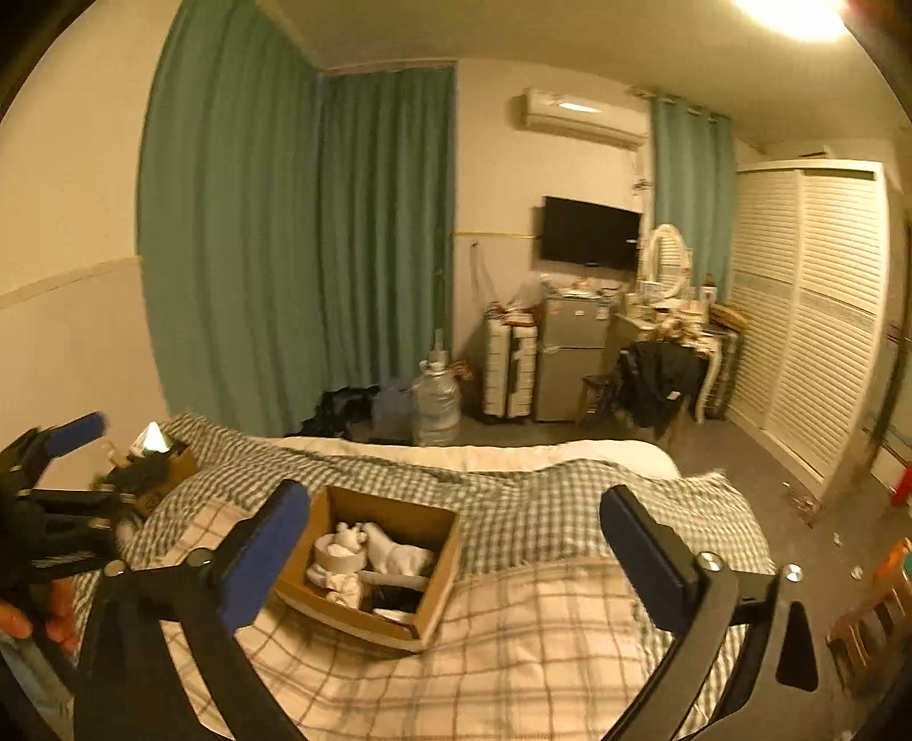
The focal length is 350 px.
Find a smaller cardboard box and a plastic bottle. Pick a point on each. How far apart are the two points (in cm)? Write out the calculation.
Smaller cardboard box: pixel (422, 526), depth ≈ 48.2 cm
Plastic bottle: pixel (435, 423), depth ≈ 192.0 cm
Difference in the image plane ≈ 6.4 cm
Depth difference = 192.0 - 48.2 = 143.8 cm
Distance = sqrt(difference in the image plane^2 + depth difference^2) = sqrt(6.4^2 + 143.8^2) = 143.9 cm
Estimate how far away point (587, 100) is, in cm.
163.3
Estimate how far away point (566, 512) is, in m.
0.492
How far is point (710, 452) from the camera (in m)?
1.792
